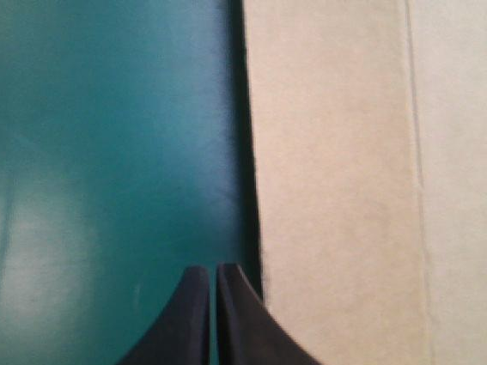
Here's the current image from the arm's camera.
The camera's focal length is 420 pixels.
Moving forward 0.08 meters along where it's aimed, does the hand stay short of the box @ (332,172)?
yes
how much left or right till im lined up with the box @ (332,172)
right by 0.065 meters
